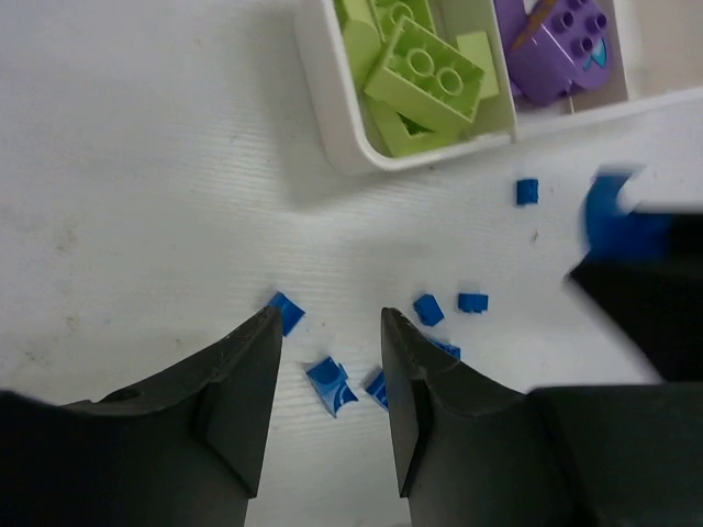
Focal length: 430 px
Fingertips to the chunky purple block at (557, 55), what's the distance? Reply in plain English.
6.6 inches away.
